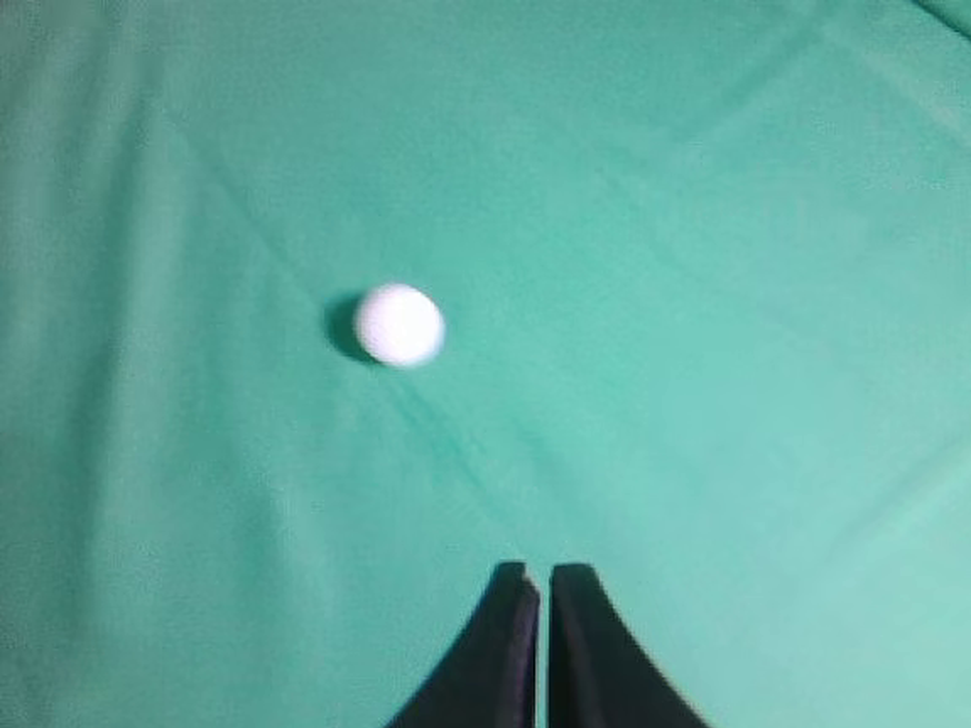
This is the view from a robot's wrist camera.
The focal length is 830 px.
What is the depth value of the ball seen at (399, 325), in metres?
The range from the camera to the ball seen at (399, 325) is 0.448 metres.
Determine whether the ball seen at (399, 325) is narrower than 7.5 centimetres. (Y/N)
Y
